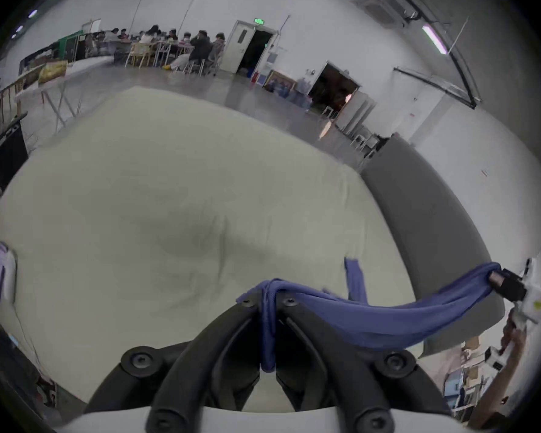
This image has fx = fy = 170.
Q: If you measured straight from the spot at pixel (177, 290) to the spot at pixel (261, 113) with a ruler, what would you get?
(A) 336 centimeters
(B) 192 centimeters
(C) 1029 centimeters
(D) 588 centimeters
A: A
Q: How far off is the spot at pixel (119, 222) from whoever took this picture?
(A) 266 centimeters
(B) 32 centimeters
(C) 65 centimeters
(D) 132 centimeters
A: B
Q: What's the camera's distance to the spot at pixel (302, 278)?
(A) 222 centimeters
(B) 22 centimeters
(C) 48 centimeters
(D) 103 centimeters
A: C
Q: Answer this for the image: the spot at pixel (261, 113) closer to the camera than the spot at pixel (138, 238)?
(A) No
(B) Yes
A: A
